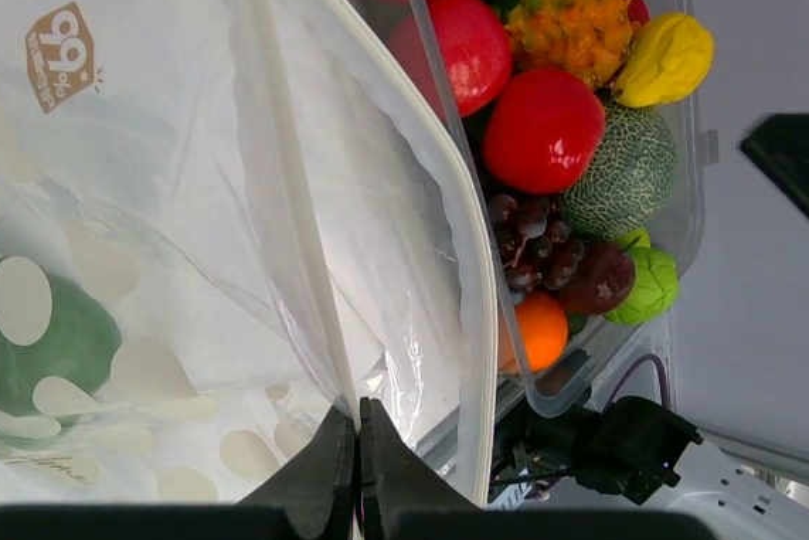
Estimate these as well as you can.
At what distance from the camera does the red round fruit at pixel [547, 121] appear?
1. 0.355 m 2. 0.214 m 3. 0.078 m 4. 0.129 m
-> 1.
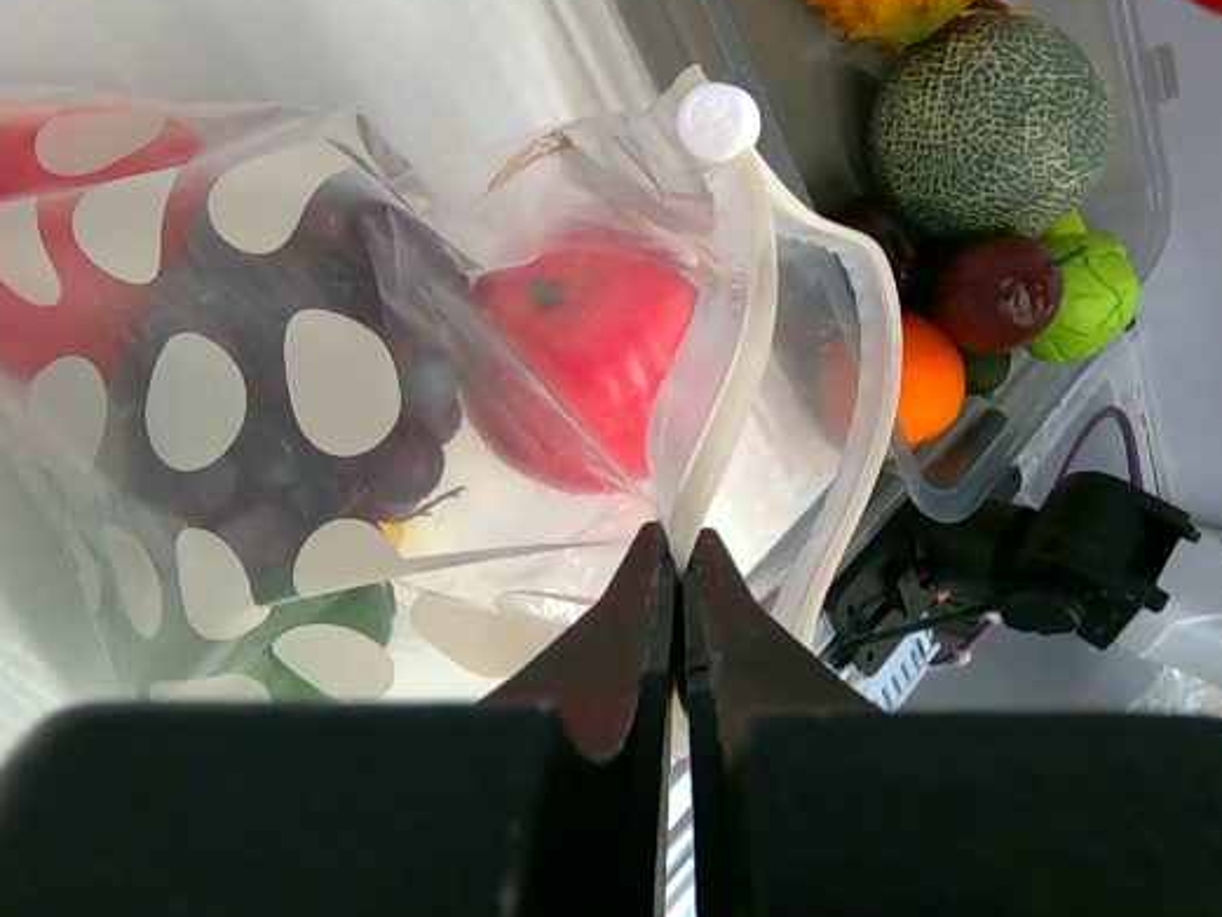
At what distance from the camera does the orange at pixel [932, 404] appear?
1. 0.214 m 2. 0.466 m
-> 2.
